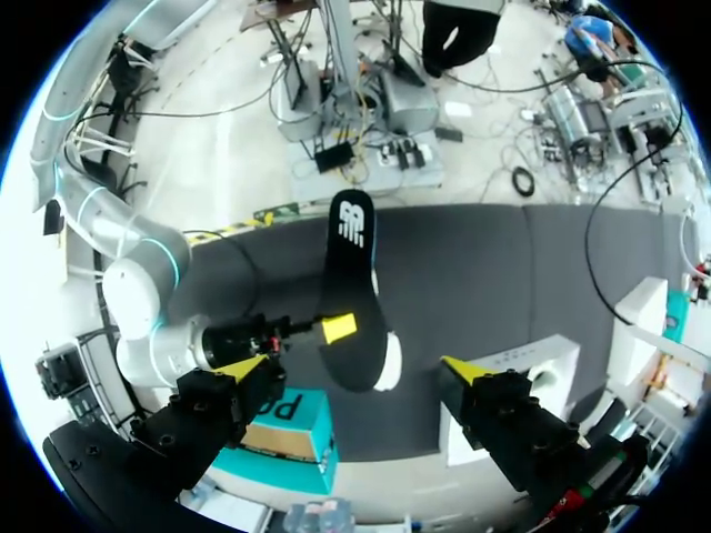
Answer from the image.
Query: Could you work out the distance between the surface at (552, 248) and the surface at (487, 274), in cm? No need to be exact. Write numbers in words.
Result: twenty-three centimetres
Query: Could you work out the distance between the surface at (200, 281) and the surface at (260, 93), in cm? No need to be exact. Write numbers in words.
Result: one hundred fifty centimetres
Query: Could you work out the distance between the surface at (454, 110) and the surface at (209, 126), in cm? No need to be exact. Write numbers in words.
Result: one hundred seventy-five centimetres
Query: Given the surface at (513, 388) and the surface at (454, 110), return the one farther from the camera.
Result: the surface at (454, 110)
Query: How far does the surface at (209, 126) lie from the point of view of this shot, in cm? No need to be exact. Write numbers in words.
Result: one hundred twenty-seven centimetres
